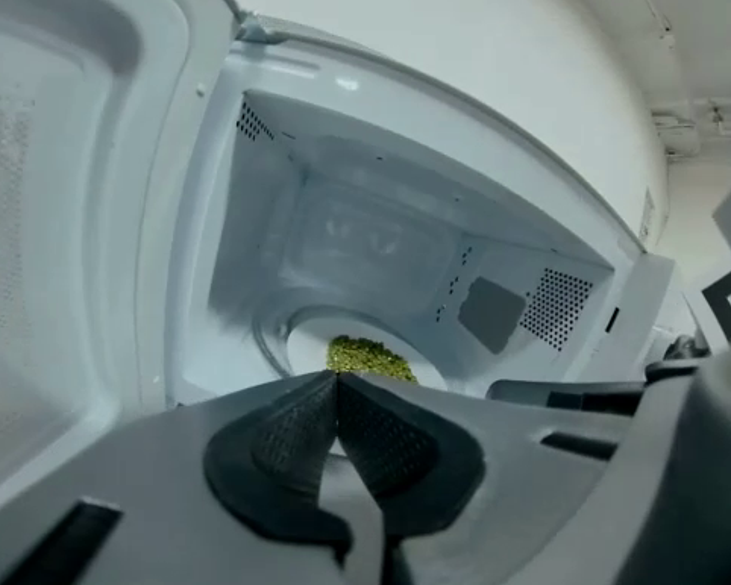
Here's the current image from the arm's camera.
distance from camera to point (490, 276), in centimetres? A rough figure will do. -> Looks like 29 cm.
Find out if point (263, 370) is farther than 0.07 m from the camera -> yep
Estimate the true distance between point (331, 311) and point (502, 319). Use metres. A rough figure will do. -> Estimated: 0.22 m.
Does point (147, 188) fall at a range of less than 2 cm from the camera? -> nope
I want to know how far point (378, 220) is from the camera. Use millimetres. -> The depth is 350 mm.
